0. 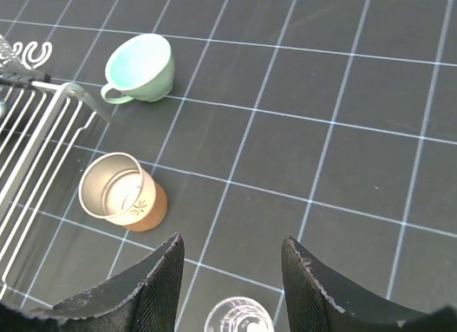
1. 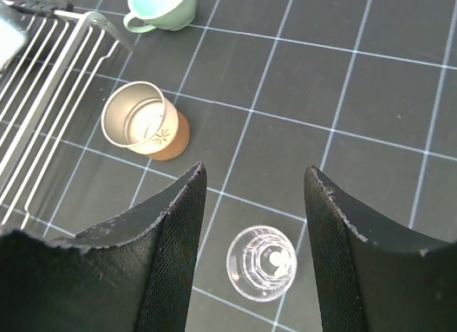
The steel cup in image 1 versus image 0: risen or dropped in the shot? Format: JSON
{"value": "risen"}
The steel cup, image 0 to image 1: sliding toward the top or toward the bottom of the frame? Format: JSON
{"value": "toward the top"}
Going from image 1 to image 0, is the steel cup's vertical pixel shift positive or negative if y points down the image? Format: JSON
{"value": "positive"}
